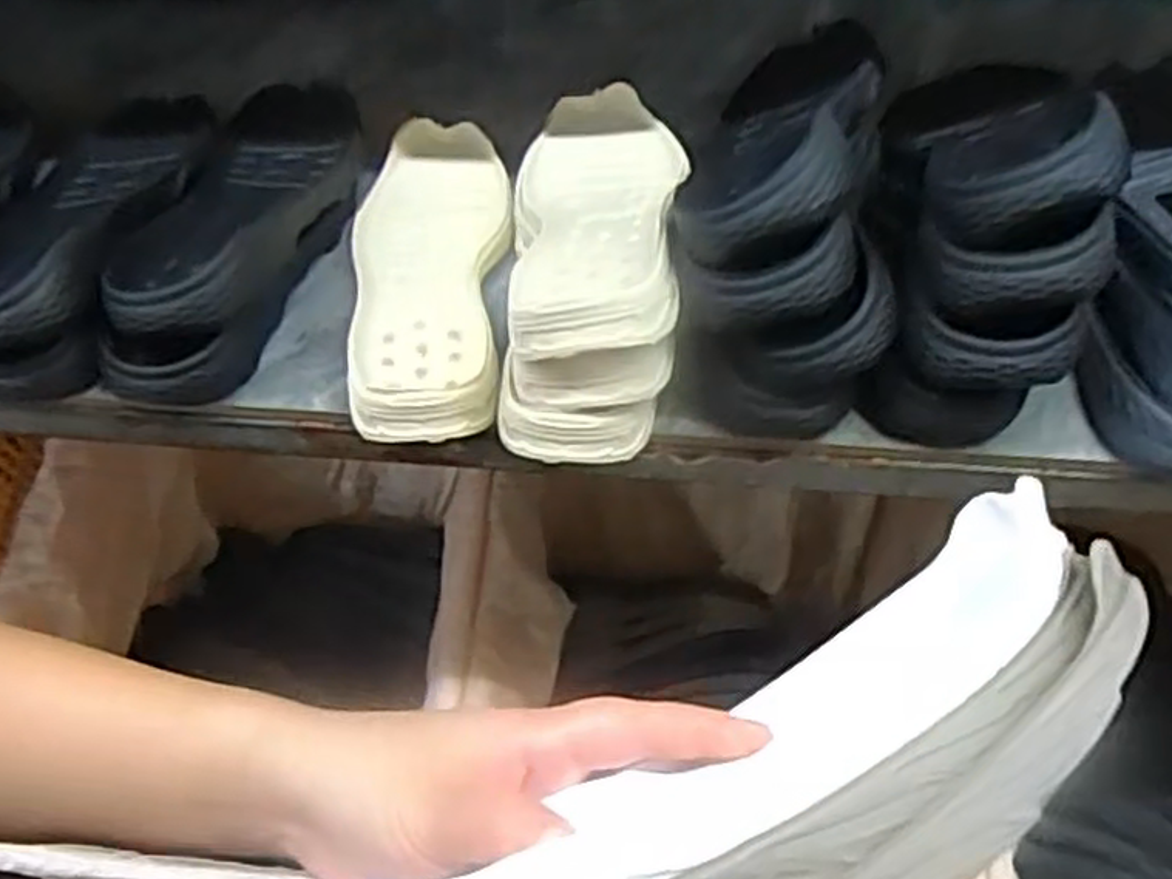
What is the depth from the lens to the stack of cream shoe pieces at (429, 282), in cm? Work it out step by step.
Edges: (437, 122), (411, 445)
Actual size across the view: about 20.5 cm
Size in the image = sqrt((437 - 411)^2 + (445 - 122)^2) = 324 px
Focal length: about 1060 px
Depth = focal length * actual size / size in the image = 1060 * 20.5 / 324 = 67.1 cm
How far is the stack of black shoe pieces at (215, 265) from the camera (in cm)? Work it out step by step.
Edges: (327, 84), (126, 400)
Actual size across the view: about 24.3 cm
Size in the image = sqrt((327 - 126)^2 + (400 - 84)^2) = 375 px
Depth = focal length * actual size / size in the image = 1060 * 24.3 / 375 = 68.7 cm
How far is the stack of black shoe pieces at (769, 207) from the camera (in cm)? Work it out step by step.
Edges: (780, 46), (799, 441)
Actual size across the view: about 22.9 cm
Size in the image = sqrt((799 - 780)^2 + (441 - 46)^2) = 395 px
Depth = focal length * actual size / size in the image = 1060 * 22.9 / 395 = 61.5 cm
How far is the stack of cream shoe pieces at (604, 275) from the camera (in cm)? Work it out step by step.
Edges: (611, 84), (582, 466)
Actual size across the view: about 22.7 cm
Size in the image = sqrt((611 - 582)^2 + (466 - 84)^2) = 383 px
Depth = focal length * actual size / size in the image = 1060 * 22.7 / 383 = 62.8 cm
